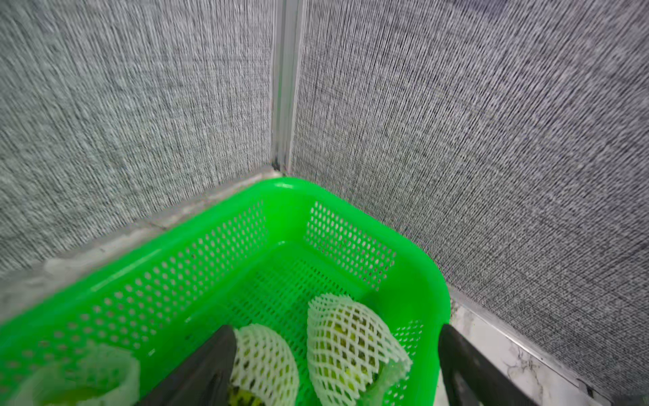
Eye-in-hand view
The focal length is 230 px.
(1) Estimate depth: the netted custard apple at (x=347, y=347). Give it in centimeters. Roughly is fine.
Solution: Estimated at 19 cm.
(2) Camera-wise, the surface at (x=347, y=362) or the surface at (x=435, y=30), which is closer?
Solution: That's the surface at (x=347, y=362).
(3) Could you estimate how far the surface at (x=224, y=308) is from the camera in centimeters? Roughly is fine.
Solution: It's roughly 27 cm from the lens.
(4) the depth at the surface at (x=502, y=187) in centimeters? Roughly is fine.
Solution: Roughly 32 cm from the viewpoint.
